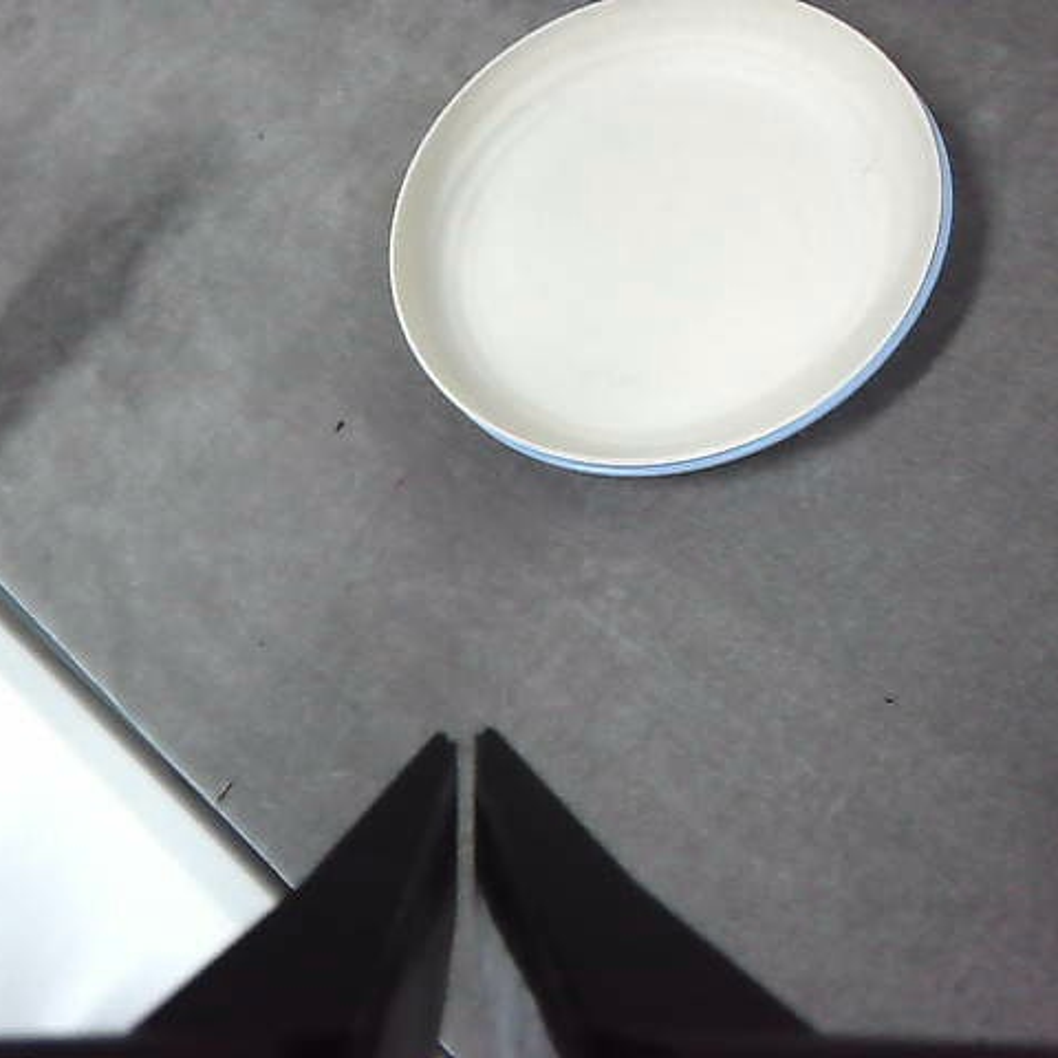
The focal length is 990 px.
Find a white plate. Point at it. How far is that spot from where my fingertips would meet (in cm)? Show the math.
Where the fingertips would meet: at (468, 764), depth ≈ 12.3 cm
White plate: at (675, 219), depth ≈ 39.7 cm
Ahead = object depth − fingertip depth = 39.7 − 12.3 = 27.4 cm
Right of the fingertips ≈ 8.5 cm
Down from the fingertips ≈ -15.2 cm
Straight-line distance = √(ahead² + right² + down²) = √(27.4² + 8.5² + (-15.2)²) = 32.5 cm
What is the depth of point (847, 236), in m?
0.36
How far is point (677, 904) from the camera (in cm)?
31.8
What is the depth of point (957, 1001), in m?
0.28
